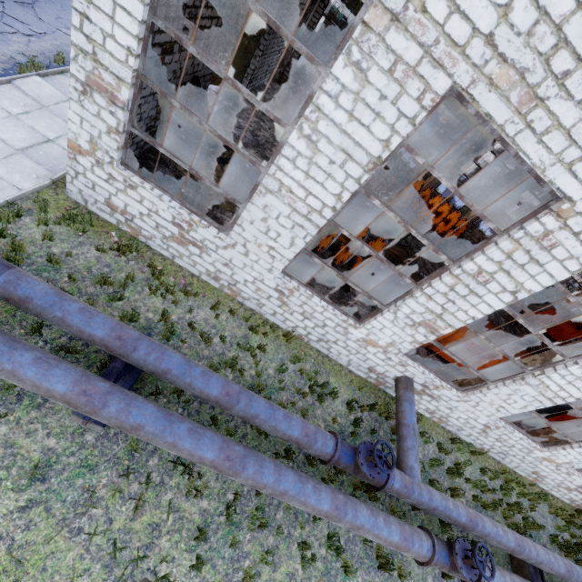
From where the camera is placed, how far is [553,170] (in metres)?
4.77

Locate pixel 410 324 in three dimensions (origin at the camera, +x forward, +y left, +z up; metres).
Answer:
(7.85, -3.23, -0.90)

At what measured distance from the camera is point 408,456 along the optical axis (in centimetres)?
777

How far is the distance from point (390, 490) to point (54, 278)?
915 cm

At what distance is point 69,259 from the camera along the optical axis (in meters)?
6.78

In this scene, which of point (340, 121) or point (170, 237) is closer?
point (340, 121)

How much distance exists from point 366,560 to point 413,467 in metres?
2.37

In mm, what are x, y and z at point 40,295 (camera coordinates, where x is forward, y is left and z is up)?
(4957, 4268, -70)

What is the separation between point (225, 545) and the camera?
18.4 ft

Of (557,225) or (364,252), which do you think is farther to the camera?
(364,252)

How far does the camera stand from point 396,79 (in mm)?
4441

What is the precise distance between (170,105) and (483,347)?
1450cm

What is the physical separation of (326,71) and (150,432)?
659 centimetres

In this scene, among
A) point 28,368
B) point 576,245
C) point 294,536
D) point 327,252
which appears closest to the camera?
point 28,368

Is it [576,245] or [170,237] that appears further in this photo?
[170,237]

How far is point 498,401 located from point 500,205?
20341mm

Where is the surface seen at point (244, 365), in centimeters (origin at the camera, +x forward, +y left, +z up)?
(784, 126, -200)

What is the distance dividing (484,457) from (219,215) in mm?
13716

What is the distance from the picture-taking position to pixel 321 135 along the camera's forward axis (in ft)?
17.1

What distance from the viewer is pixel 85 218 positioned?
7219 millimetres

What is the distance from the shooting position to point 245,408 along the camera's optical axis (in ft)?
19.5

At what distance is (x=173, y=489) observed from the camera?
18.4 ft

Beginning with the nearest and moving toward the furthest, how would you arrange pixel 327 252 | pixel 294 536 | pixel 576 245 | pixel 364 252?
pixel 576 245 < pixel 294 536 < pixel 364 252 < pixel 327 252
